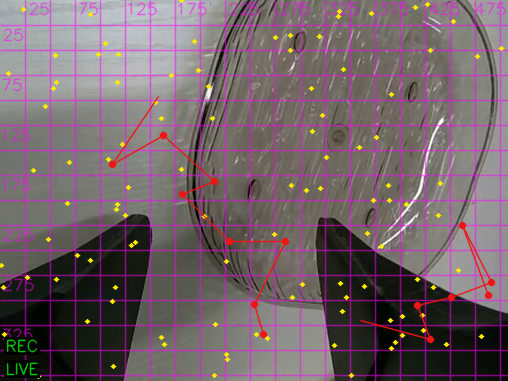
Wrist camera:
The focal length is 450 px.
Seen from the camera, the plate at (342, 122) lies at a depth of 199 millimeters.
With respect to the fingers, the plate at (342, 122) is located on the right.
